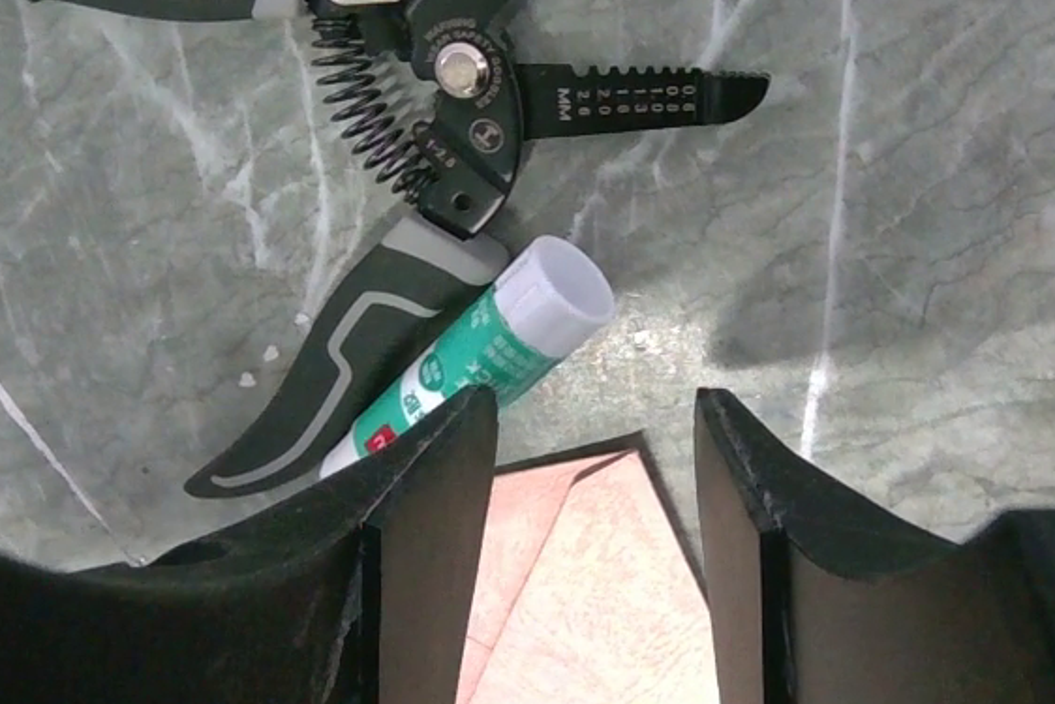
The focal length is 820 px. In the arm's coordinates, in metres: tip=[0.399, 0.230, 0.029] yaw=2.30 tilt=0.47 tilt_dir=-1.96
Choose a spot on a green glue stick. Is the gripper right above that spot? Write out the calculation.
Green glue stick: pixel (543, 308)
Spot straight below the gripper: (617, 356)
Gap right in the picture ≈ -0.008 m
Gap up in the picture ≈ 0.021 m
Picture right, in the arm's axes = (cos(yaw), sin(yaw)) = (cos(2.30), sin(2.30)) = (-0.666, 0.746)
Picture up, in the arm's axes = (-sin(yaw), cos(yaw)) = (-0.746, -0.666)
Move = gap right × picture right + gap up × picture up = -0.008 × (-0.666, 0.746) + 0.021 × (-0.746, -0.666) = (-0.010, -0.020) m
Target = tip + move = (0.399, 0.230) + (-0.010, -0.020) = (0.389, 0.210) m
Length of the move = √((-0.010)² + (-0.020)²) = 0.022 m
Lined up (within 0.02 m)? 0.022 ≥ 0.02, so no
